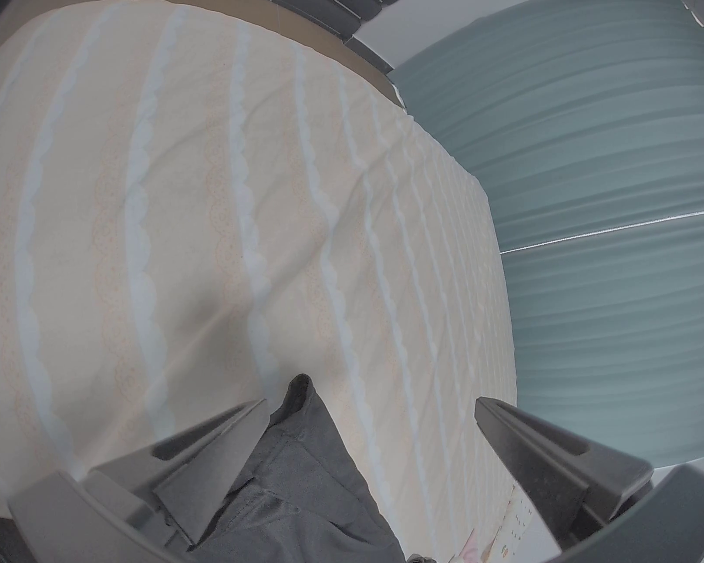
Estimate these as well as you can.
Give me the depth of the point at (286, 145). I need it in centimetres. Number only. 19.8
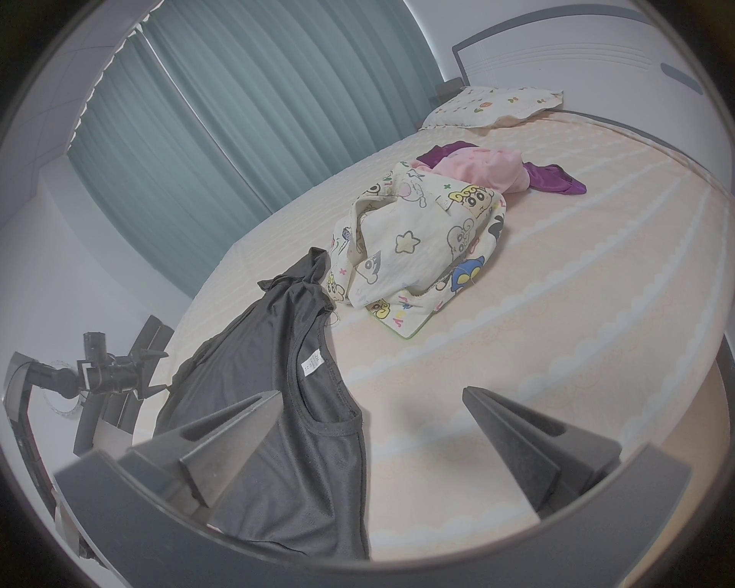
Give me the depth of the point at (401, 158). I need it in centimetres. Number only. 67.4
